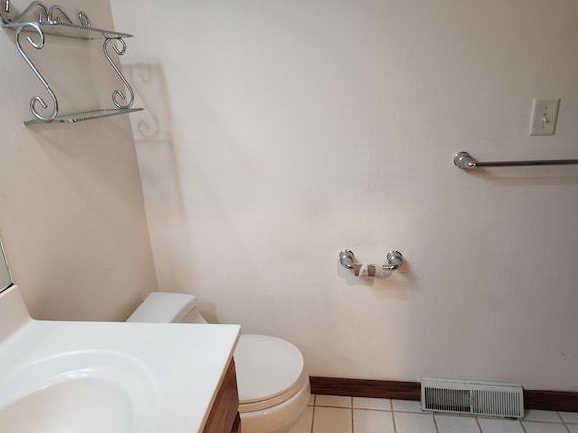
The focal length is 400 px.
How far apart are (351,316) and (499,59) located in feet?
3.59

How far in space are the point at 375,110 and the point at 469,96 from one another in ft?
1.04

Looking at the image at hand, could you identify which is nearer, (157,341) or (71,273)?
(157,341)

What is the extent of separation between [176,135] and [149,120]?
0.12 meters

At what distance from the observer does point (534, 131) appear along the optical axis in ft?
4.51

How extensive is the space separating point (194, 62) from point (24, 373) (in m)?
1.10

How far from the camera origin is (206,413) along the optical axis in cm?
72

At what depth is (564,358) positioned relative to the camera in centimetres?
162

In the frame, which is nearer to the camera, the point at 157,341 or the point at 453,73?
the point at 157,341

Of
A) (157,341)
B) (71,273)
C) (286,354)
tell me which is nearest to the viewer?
(157,341)

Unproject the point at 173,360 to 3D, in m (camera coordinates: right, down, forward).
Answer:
(-0.24, 0.30, 0.84)

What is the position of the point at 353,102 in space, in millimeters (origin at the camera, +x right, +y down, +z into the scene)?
(230, -405, 1430)

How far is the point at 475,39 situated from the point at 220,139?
94 cm

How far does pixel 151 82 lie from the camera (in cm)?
150

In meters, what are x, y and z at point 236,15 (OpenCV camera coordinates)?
(-0.18, -0.69, 1.39)

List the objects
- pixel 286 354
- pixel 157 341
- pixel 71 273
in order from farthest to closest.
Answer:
pixel 286 354 > pixel 71 273 > pixel 157 341

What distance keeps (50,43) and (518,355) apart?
1983 mm

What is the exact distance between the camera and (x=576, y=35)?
1.28 metres

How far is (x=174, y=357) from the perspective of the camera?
0.85 meters

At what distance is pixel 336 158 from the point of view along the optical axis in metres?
1.49

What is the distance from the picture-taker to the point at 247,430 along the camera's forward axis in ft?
4.05

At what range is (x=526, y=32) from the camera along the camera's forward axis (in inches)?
51.0
